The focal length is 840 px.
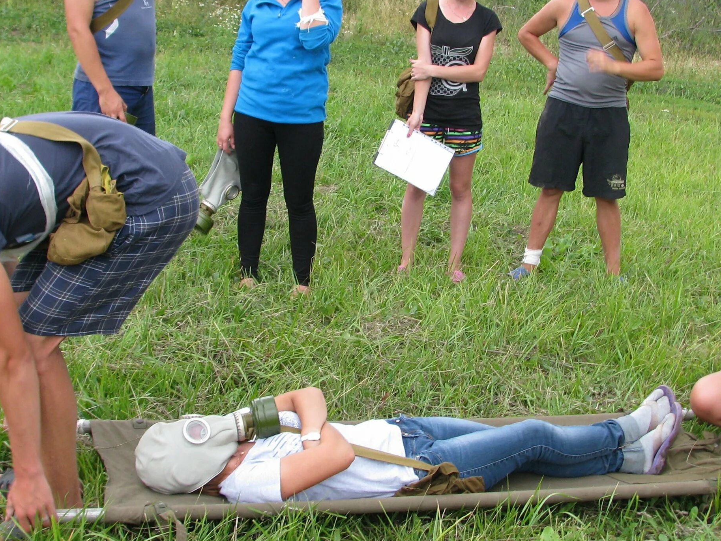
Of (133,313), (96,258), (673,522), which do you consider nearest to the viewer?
(96,258)

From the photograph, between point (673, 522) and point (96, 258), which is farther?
point (673, 522)

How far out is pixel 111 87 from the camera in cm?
414

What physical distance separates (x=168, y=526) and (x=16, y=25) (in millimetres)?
10292

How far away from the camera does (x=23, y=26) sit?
11.2 m

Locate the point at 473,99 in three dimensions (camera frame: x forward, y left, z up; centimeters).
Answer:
(495, -67, 101)

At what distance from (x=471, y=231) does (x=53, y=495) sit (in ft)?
11.8

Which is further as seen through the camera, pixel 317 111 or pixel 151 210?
pixel 317 111

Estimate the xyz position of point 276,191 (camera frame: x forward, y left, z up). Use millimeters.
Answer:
(6356, 642, 606)

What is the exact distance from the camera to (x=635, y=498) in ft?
10.2

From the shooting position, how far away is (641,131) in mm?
9296

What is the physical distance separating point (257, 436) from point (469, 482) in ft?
2.58

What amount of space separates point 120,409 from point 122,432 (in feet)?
0.94

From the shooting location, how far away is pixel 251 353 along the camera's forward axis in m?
3.92

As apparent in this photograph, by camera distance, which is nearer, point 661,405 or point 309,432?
point 309,432

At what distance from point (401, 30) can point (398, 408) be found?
35.9 ft

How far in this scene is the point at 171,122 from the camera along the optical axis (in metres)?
7.34

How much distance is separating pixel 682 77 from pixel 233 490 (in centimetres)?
1362

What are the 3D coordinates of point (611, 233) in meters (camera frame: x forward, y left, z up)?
(5.08, -1.51, 0.22)

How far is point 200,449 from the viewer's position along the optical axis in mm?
2916

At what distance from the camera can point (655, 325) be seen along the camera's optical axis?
4574 millimetres

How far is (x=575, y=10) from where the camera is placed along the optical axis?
4821 mm

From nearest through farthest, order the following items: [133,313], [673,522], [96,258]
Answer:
[96,258] → [673,522] → [133,313]
